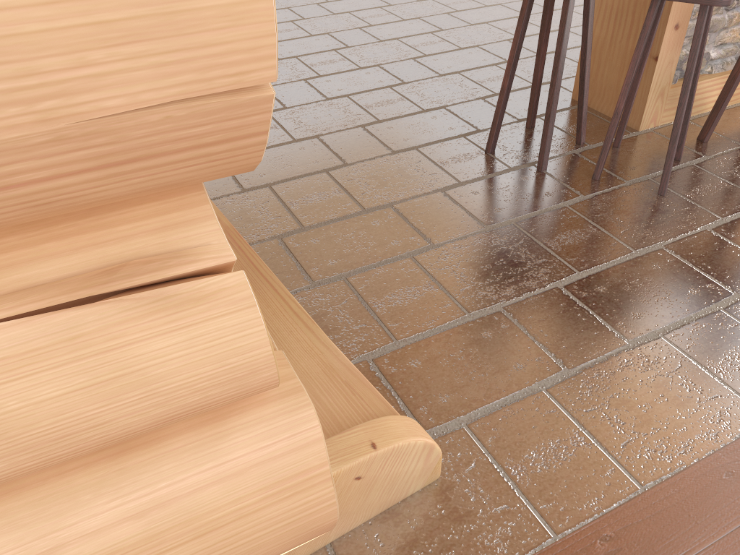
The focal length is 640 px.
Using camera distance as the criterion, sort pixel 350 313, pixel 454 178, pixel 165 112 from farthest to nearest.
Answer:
pixel 454 178 > pixel 350 313 > pixel 165 112

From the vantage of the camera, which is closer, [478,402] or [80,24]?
[80,24]

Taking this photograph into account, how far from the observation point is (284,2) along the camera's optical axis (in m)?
5.67

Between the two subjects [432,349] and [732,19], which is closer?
[432,349]

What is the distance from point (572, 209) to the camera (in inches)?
113

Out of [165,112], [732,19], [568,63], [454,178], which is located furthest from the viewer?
[568,63]

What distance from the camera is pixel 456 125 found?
3.59 metres

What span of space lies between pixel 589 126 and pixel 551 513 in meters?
2.50

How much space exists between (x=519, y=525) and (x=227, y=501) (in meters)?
1.07

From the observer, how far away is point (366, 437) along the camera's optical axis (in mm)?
1557

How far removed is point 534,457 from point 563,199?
1476mm

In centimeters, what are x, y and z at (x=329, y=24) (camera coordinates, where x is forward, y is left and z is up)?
(514, 32, 203)

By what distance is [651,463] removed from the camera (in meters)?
1.80

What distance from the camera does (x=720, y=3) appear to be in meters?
2.46

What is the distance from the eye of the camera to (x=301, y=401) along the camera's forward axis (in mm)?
860

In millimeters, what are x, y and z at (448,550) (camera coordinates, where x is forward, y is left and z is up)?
(1602, -196, -682)

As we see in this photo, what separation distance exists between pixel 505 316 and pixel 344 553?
1049 millimetres

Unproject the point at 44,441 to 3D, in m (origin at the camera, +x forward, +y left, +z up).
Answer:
(0.66, 0.34, -0.17)

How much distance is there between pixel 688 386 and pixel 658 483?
41 cm

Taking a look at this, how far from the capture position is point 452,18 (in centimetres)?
523

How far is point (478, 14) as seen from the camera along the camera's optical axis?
5.30 meters

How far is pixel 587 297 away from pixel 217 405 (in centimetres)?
190

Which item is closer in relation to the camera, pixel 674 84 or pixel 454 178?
pixel 454 178
